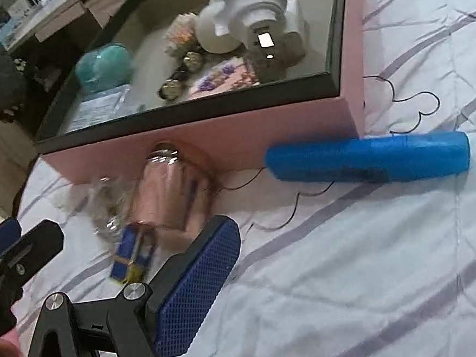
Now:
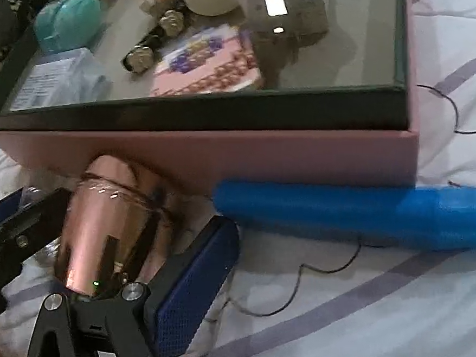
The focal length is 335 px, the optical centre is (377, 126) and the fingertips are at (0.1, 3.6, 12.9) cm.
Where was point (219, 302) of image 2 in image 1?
[246, 227]
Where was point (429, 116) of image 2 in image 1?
[376, 94]
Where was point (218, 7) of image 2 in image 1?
[227, 46]
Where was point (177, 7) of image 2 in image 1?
[194, 49]
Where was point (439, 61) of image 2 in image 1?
[383, 58]
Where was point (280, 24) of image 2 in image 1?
[270, 52]
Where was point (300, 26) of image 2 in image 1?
[285, 52]
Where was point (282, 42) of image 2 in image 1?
[274, 65]
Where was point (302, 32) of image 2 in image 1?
[287, 56]
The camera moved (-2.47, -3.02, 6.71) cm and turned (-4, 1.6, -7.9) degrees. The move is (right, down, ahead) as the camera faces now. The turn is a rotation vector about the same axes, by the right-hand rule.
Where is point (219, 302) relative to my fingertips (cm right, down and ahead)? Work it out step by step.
Match in image 1: (246, 227)
Lens distortion: too large to triangulate
Depth by eye ≈ 9.8 cm
Right of the camera ≈ -5.7 cm
Down from the camera ≈ 6.3 cm
Offset = (right, down, depth) − fingertips = (-5.7, 6.3, 9.8) − (0.1, 3.6, 12.9) = (-5.8, 2.7, -3.1) cm
Would closing now pinch that exact spot? no
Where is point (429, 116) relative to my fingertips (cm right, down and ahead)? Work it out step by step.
Match in image 1: (376, 94)
Lens distortion: small
Corrected for the turn = (376, 94) rotated by (4, -1.6, 7.9) degrees = (373, 70)
Disparity in x = 373 − 429 = -56 px
Pixels from centre = 373 − 377 = -4 px
Depth = (focal length × move right − pixels from centre × move ahead) / disparity = (335 × (-2.47) − (-4) × 6.71) / (-56) = (-827.45 − (-26.84)) / (-56) = -800.61 / (-56) = 14.3 cm
Right of the camera = (x − centre x) × depth / focal length = (429 − 377) × 14.3 / 335 = 2.2 cm
Down from the camera = (y − centre y) × depth / focal length = (116 − 126) × 14.3 / 335 = -0.4 cm
Offset = (right, down, depth) − fingertips = (2.2, -0.4, 14.3) − (0.1, 3.6, 12.9) = (2.1, -4.0, 1.4) cm
Would closing now pinch that exact spot? no
